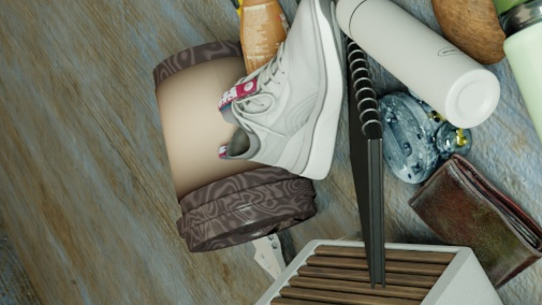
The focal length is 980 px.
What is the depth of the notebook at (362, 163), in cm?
95.7
